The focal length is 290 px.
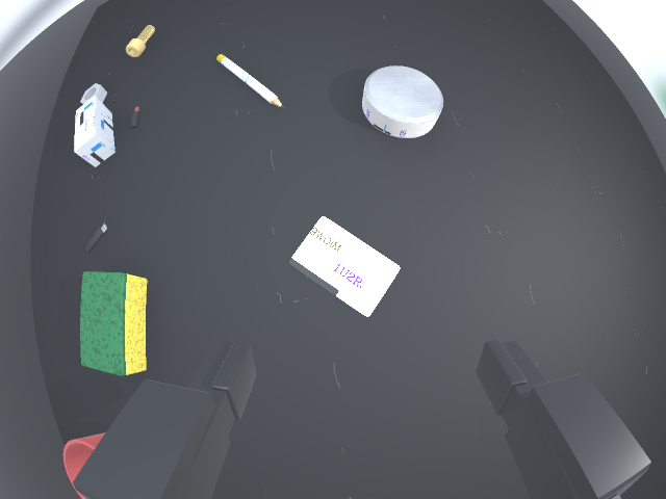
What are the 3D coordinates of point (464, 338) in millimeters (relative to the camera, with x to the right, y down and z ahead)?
(122, 83, 242)

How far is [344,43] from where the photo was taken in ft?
1.05

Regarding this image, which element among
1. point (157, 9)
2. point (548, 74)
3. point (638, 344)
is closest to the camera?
point (638, 344)

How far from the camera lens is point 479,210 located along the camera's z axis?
0.27 meters

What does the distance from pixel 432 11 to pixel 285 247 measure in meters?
0.46

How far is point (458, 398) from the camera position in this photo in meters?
0.23

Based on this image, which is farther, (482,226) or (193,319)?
(482,226)

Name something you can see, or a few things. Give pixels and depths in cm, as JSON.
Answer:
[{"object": "plug", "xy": [135, 117], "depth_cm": 28.6}, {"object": "box", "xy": [94, 132], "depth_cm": 24.0}, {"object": "pen", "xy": [250, 80], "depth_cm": 29.2}, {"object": "nut", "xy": [92, 90], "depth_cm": 29.5}, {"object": "bolt", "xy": [138, 43], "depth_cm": 30.6}, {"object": "card", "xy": [344, 266], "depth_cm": 25.5}]

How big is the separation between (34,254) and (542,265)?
2.129 ft

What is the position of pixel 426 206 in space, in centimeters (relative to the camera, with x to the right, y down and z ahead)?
(9.0, -4.2, 26.9)

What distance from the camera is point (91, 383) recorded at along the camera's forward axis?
223 mm

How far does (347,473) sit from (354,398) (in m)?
0.08

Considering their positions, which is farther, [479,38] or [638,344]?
[479,38]

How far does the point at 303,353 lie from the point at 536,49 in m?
0.61

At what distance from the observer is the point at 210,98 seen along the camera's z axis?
0.981 feet

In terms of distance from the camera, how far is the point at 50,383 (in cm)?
21.8

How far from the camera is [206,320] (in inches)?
9.60

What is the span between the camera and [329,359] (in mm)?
238
